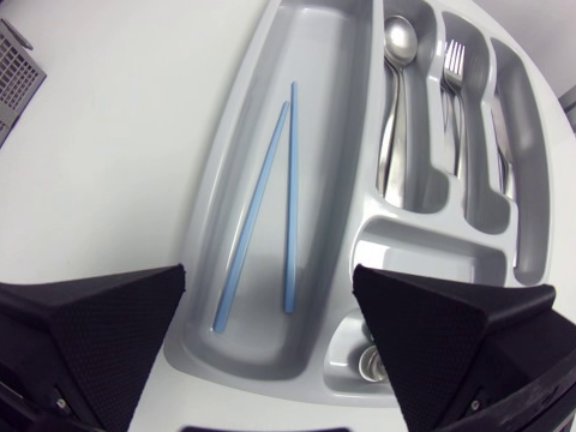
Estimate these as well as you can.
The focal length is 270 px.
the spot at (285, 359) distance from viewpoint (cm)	16.1
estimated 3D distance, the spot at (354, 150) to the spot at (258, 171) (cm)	6.9
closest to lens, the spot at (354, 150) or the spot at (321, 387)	spot at (321, 387)
